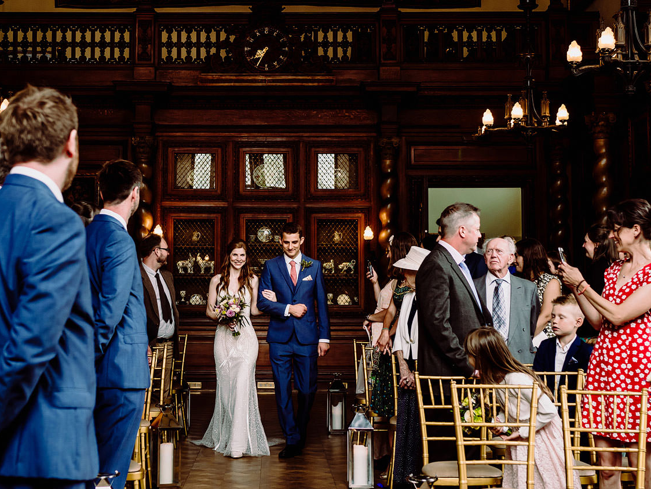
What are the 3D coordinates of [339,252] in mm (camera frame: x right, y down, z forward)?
(177, 102, 11018)

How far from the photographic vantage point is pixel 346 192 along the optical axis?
36.1ft

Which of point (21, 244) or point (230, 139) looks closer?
point (21, 244)

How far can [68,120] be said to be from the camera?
79.0 inches

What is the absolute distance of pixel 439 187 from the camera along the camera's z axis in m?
10.9

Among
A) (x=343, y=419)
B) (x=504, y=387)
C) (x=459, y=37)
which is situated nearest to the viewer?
(x=504, y=387)

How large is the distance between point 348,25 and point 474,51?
1.72 m

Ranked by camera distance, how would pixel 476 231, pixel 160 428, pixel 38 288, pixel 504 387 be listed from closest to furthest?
pixel 38 288
pixel 504 387
pixel 476 231
pixel 160 428

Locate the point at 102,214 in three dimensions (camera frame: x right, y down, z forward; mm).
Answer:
(-885, -117, 3240)

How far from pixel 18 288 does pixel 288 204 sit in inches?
360

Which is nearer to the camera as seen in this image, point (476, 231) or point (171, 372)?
point (476, 231)

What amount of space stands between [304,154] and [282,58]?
4.14 feet

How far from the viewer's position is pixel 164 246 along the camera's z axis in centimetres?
736

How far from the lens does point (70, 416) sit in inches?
76.0

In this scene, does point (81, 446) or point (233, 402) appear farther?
point (233, 402)

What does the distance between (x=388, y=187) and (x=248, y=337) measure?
13.5ft

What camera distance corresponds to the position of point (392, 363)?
5.70 metres

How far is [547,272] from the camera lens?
6.08m

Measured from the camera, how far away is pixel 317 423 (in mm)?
8611

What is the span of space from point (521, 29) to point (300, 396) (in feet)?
20.5

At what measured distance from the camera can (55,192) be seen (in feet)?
6.57

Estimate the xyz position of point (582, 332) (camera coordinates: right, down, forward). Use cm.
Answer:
(195, 67, 637)

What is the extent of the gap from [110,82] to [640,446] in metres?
8.68
